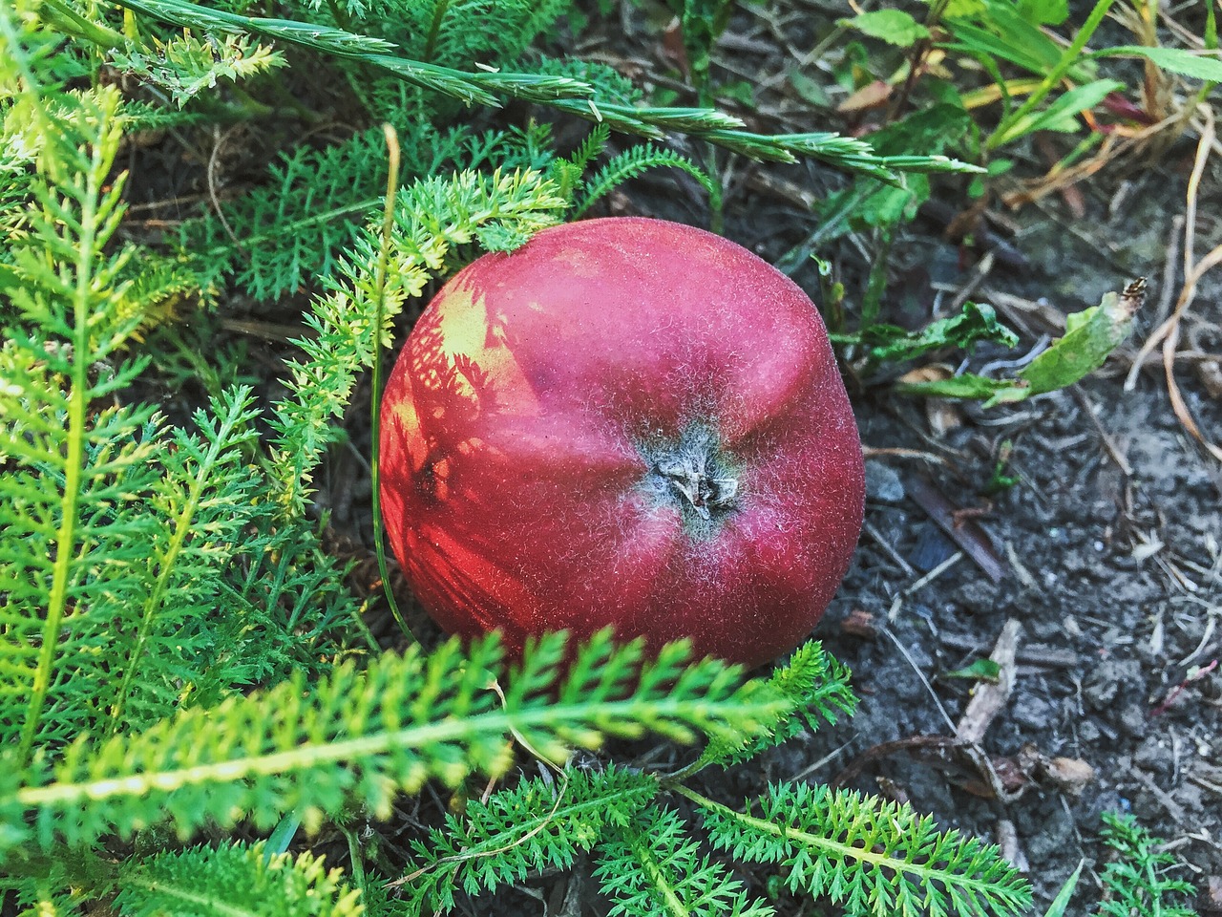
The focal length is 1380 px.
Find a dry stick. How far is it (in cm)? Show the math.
Pixel: (993, 690)
Opposite edges: (969, 741), (1018, 621)
Size in the image = sqrt((1018 - 969)^2 + (741 - 621)^2) = 130 px
True size: about 2.4 cm
Depth = focal length * true size / size in the image = 1380 * 2.4 / 130 = 25.5 cm
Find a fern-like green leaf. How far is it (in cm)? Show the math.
Pixel: (409, 276)
Opposite edges: (274, 472), (518, 171)
Size in the image = sqrt((518 - 274)^2 + (472 - 171)^2) = 387 px
True size: about 5.6 cm
Depth = focal length * true size / size in the image = 1380 * 5.6 / 387 = 20.0 cm
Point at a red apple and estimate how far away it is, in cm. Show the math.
Pixel: (623, 445)
Opposite edges: (385, 405), (862, 485)
Size in the image = sqrt((862 - 385)^2 + (485 - 405)^2) = 484 px
True size: about 7.2 cm
Depth = focal length * true size / size in the image = 1380 * 7.2 / 484 = 20.5 cm
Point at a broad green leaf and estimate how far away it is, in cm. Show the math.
Pixel: (938, 334)
Opposite edges: (863, 343), (1007, 328)
Size in the image = sqrt((1007 - 863)^2 + (343 - 328)^2) = 145 px
True size: about 2.7 cm
Depth = focal length * true size / size in the image = 1380 * 2.7 / 145 = 25.7 cm
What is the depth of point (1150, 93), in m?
0.296
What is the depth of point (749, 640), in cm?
21.1
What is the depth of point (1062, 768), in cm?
24.4
